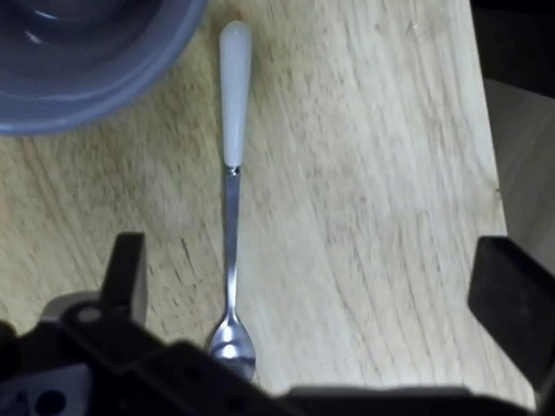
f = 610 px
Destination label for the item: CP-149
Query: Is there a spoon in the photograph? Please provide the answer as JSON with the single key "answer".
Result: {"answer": "yes"}
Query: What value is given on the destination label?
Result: CP-149
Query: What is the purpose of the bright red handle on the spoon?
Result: The handle is white, not red.
Query: Which has the lower depth value, the point at 13,113 or the spot at pixel 517,121? Tell me briefly.
Result: Going with the point at 13,113.
Query: Find the depth of the spoon at 234,133. Tell me briefly.
Result: 10.2 inches, roughly.
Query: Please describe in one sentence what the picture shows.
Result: The picture shows a spoon with a pale handle and a metal end lying on a light wooden surface beside a partly visible grey-blue vessel, with dark gripper parts along the lower and right edges.
